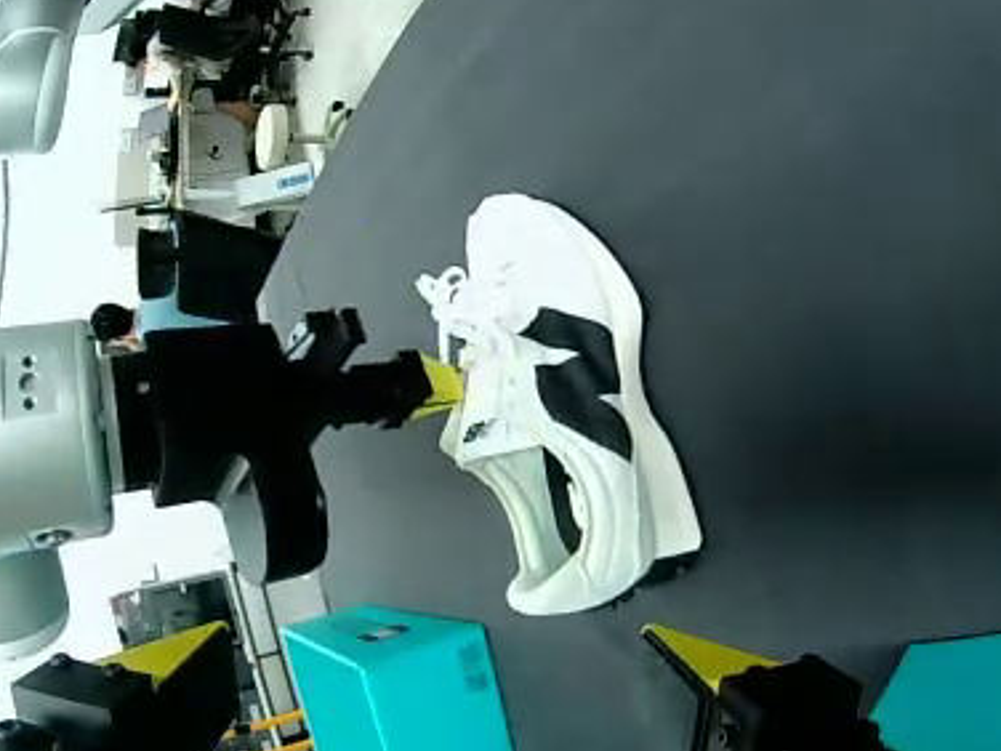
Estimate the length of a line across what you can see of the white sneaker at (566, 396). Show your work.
Real size ≈ 12.5 cm
Edge pixels: (446, 429), (639, 377)
Apparent size = sqrt((639 - 446)^2 + (429 - 377)^2) = 200 px
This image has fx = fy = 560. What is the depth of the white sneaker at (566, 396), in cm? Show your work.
Distance from the camera = focal length * real size / apparent size = 560 * 12.5 / 200 = 35.0 cm
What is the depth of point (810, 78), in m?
0.21
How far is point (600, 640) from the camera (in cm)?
41.0
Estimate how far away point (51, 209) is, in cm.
287.8
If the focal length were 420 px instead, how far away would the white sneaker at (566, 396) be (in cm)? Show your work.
Distance from the camera = focal length * real size / apparent size = 420 * 12.5 / 200 = 26.2 cm
